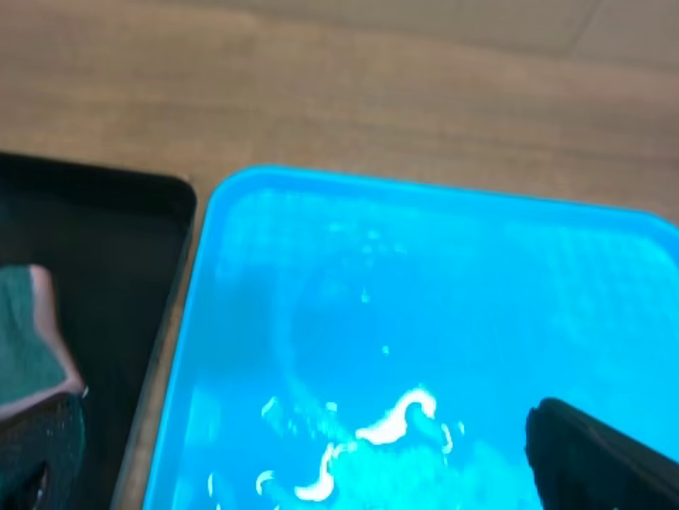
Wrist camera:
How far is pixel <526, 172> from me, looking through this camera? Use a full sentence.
The estimated depth of pixel <526, 172> from the camera is 44.8 cm.
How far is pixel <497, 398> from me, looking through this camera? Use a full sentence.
The estimated depth of pixel <497, 398> from the camera is 32.2 cm.
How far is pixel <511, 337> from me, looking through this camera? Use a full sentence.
The estimated depth of pixel <511, 337> from the camera is 34.8 cm.
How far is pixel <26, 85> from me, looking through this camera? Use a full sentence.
The estimated depth of pixel <26, 85> from the camera is 40.3 cm.
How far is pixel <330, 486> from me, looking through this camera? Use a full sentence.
The estimated depth of pixel <330, 486> from the camera is 27.4 cm.
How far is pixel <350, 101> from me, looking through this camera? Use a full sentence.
The estimated depth of pixel <350, 101> from the camera is 46.1 cm.
